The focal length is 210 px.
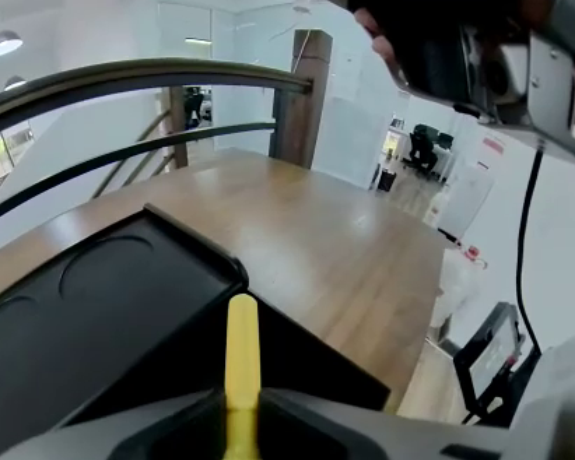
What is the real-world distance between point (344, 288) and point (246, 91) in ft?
12.963

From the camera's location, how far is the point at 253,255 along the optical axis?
28.5 centimetres

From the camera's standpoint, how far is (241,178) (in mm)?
511

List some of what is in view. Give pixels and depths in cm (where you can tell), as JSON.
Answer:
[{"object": "screwdriver", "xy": [241, 379], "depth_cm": 8.6}, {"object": "dark railing", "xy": [142, 67]}]

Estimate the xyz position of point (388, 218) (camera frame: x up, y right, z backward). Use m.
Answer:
(0.030, 0.219, -0.465)

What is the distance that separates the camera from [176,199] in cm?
38.6

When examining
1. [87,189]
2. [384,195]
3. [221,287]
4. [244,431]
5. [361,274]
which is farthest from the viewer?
[384,195]

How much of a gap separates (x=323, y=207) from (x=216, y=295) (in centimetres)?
34.6

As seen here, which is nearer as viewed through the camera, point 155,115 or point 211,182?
point 211,182

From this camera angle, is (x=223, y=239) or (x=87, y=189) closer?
(x=223, y=239)

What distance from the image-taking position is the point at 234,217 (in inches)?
14.12

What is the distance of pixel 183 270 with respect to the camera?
0.480ft

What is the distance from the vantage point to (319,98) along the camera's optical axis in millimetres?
1210

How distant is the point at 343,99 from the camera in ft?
9.405

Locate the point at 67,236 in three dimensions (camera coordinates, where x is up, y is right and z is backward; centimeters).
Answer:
(1.2, -37.6, -25.1)

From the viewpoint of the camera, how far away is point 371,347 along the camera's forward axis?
20.0cm

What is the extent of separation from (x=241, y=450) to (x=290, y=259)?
241 mm

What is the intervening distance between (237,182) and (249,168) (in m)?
0.107
